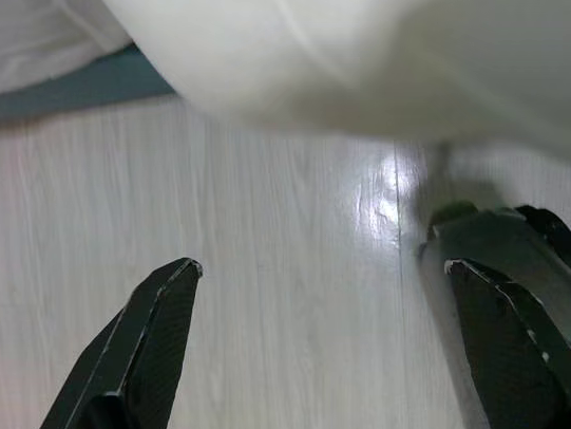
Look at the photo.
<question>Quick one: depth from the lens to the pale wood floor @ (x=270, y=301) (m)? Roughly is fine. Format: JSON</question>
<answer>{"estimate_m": 0.57}</answer>
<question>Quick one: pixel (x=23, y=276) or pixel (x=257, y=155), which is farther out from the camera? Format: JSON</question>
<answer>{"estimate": "pixel (x=23, y=276)"}</answer>
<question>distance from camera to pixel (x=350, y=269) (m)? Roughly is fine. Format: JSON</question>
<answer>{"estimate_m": 0.54}</answer>
